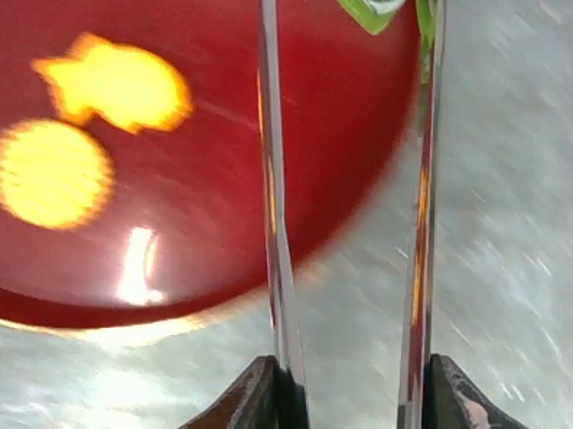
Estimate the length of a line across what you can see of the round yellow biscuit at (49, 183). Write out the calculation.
Actual size ≈ 4.7 cm
Opposite edges: (49, 120), (49, 227)
Apparent size = 227 - 120 = 107 px
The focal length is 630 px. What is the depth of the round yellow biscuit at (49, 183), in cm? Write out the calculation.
Depth = focal length × actual size / apparent size = 630 × 4.7 / 107 = 27.7 cm
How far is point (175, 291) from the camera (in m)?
0.304
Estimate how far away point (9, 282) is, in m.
0.289
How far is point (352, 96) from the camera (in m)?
0.312
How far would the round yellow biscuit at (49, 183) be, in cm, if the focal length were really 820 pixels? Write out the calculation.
Depth = focal length × actual size / apparent size = 820 × 4.7 / 107 = 36.0 cm
